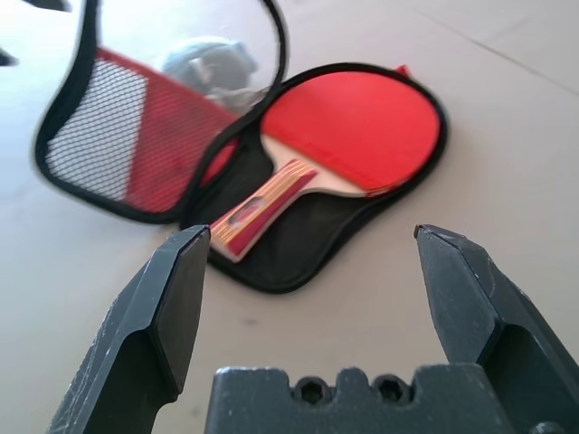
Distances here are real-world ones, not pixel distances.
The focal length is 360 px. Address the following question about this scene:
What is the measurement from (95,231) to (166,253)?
0.215m

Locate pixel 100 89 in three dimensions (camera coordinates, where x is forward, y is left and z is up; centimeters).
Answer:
(28.1, 14.6, 10.1)

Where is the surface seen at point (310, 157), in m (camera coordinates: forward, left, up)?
(0.315, -0.023, 0.052)

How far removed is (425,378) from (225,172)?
268mm

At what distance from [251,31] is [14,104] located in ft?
0.954

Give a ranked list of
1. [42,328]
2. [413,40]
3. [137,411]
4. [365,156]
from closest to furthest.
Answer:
[137,411] → [42,328] → [365,156] → [413,40]

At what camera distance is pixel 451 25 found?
46.7cm

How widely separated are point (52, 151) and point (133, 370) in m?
0.252

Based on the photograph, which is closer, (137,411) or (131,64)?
(137,411)

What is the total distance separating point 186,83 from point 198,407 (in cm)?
26.0

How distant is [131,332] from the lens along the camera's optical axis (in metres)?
0.072

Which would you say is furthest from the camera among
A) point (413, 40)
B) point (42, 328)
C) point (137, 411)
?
point (413, 40)

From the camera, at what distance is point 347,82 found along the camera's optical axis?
0.381 metres

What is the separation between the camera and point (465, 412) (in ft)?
0.180

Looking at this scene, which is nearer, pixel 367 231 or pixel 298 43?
pixel 367 231

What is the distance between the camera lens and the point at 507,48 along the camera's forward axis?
429mm

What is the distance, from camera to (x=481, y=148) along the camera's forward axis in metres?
0.323

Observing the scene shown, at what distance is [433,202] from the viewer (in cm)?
28.6

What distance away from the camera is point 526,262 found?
25.1 cm

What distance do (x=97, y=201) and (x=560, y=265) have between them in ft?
1.123

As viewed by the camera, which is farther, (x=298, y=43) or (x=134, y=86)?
(x=298, y=43)

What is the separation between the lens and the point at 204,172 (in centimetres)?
30.3

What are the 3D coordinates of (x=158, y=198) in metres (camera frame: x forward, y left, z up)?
(0.287, 0.102, 0.015)
